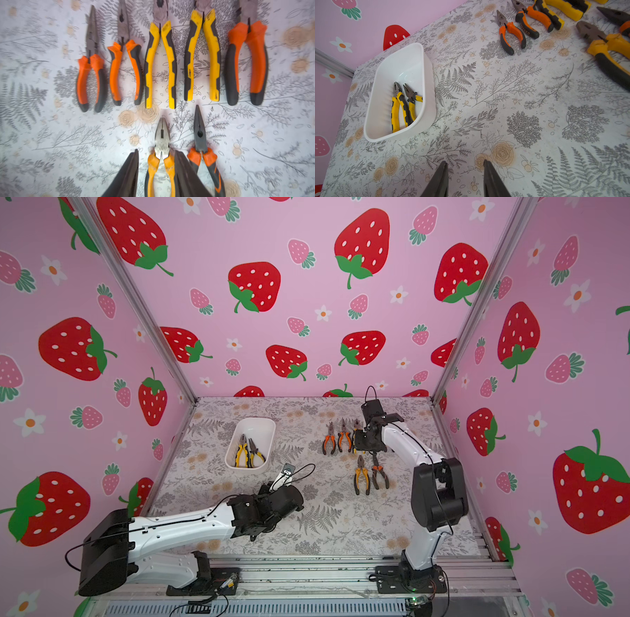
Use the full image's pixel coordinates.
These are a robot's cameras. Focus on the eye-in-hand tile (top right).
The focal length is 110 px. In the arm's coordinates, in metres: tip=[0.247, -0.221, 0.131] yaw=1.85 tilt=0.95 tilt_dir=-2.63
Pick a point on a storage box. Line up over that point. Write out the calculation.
Storage box: at (405, 57)
Where the gripper would land: (488, 161)
Error right in the picture: about -0.225 m
Error up in the picture: about 0.261 m
Picture right, in the arm's axes = (cos(yaw), sin(yaw)) = (cos(1.85), sin(1.85)) = (-0.276, 0.961)
Picture up, in the arm's axes = (-sin(yaw), cos(yaw)) = (-0.961, -0.276)
Move = error right * picture right + error up * picture up = -0.225 * (-0.276, 0.961) + 0.261 * (-0.961, -0.276) = (-0.189, -0.288) m
New position = tip + move = (0.247, -0.221) + (-0.189, -0.288) = (0.058, -0.509) m
Length of the move = sqrt((-0.189)^2 + (-0.288)^2) = 0.344 m
Already lined up (within 0.02 m)? 0.344 >= 0.02, so no
